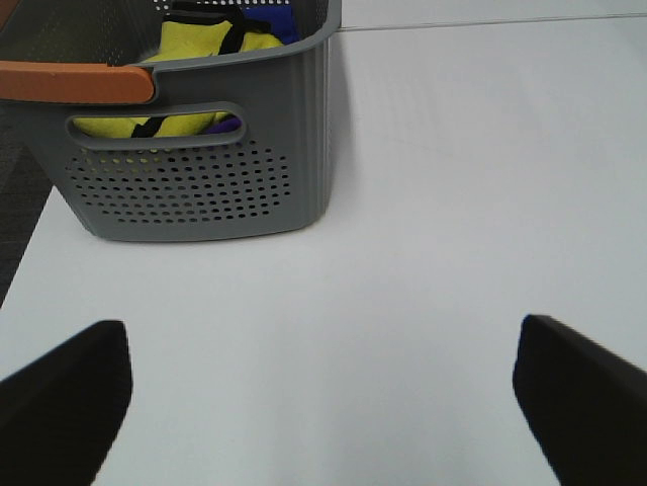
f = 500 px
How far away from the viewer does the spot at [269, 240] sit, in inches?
Approx. 16.3 in.
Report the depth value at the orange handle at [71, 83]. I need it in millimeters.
Approx. 278 mm.
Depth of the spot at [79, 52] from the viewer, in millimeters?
Approx. 448 mm.
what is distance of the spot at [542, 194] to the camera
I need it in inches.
Approx. 17.0 in.
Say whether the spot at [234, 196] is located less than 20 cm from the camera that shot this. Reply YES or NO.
NO.
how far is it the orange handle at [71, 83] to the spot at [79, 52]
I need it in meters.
Approx. 0.201 m.
